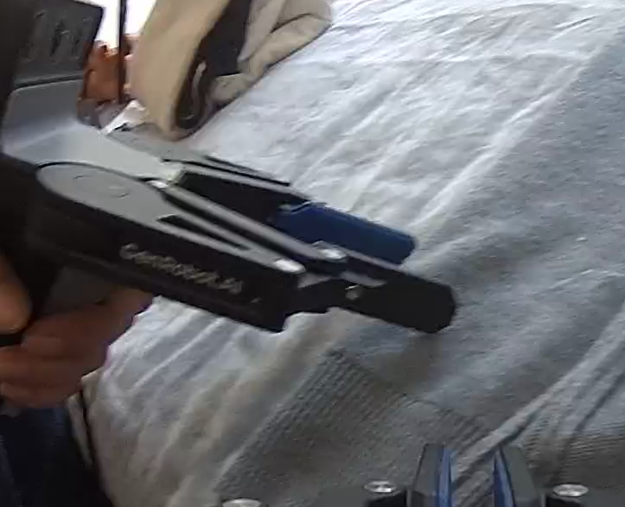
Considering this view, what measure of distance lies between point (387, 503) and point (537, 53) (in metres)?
0.317

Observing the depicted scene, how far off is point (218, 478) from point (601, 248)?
0.172 metres

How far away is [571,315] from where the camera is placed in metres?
0.194

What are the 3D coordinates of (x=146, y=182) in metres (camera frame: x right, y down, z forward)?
(-0.056, -0.024, 0.209)

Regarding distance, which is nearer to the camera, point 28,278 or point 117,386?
point 28,278

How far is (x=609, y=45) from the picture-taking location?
286mm

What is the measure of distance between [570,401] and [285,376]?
12.6cm

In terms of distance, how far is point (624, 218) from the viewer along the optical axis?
0.211m

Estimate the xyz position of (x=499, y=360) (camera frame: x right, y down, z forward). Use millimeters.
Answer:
(60, 35, 201)

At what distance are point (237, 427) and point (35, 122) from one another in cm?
14.3

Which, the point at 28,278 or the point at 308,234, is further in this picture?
the point at 308,234

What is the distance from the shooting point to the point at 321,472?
0.710 ft

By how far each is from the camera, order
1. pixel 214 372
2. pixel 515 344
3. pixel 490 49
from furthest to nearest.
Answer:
pixel 490 49, pixel 214 372, pixel 515 344

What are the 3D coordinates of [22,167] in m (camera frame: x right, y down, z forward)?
(-0.088, -0.026, 0.179)

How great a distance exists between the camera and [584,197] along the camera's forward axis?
0.755 ft

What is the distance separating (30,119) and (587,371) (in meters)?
0.198

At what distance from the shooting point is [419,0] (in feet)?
1.676

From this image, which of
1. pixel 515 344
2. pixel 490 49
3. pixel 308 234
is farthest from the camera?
pixel 490 49

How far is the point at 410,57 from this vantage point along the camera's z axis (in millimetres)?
430

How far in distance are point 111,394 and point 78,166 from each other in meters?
0.166

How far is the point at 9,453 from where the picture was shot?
32.6cm

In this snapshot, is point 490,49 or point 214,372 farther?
point 490,49

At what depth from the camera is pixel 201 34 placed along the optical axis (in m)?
0.543
